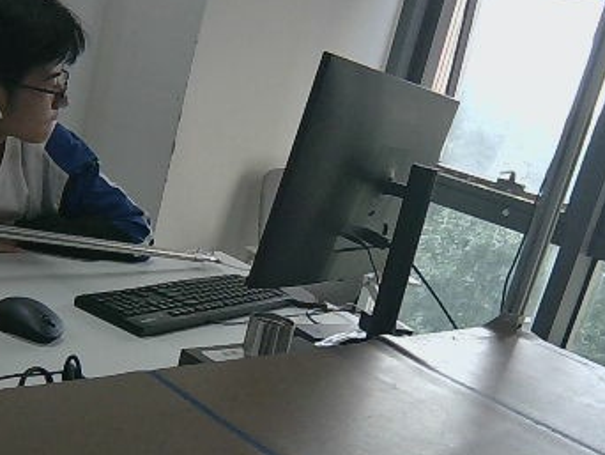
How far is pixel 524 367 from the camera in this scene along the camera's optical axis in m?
1.198

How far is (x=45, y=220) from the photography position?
4.868 ft

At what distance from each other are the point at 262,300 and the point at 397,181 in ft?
1.122

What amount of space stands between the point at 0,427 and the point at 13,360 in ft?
1.251

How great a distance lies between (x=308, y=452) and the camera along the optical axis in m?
0.722

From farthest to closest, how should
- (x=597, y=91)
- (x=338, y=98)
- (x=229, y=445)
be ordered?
1. (x=597, y=91)
2. (x=338, y=98)
3. (x=229, y=445)

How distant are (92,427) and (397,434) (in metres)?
0.314

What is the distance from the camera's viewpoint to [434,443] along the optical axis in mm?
818

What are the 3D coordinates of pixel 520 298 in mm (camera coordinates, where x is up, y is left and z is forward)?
(-118, -361, 1365)

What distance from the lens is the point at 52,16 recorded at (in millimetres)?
1302

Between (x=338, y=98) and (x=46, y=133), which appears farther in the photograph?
(x=46, y=133)

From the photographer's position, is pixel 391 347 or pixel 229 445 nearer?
pixel 229 445

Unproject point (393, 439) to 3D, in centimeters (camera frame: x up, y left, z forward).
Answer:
(-21.0, -9.0, 80.1)

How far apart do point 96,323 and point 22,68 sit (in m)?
0.416

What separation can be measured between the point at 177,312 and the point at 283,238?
0.280 m

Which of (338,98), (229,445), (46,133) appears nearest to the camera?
(229,445)

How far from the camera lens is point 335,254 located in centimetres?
122.4

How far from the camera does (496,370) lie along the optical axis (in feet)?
3.733

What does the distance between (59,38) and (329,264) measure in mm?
551

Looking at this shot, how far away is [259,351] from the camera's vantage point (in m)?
1.017

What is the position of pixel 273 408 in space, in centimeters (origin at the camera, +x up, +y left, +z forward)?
(-17.8, 2.9, 80.1)

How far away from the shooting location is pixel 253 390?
0.836 m

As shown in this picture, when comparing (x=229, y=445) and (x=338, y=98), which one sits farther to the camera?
(x=338, y=98)
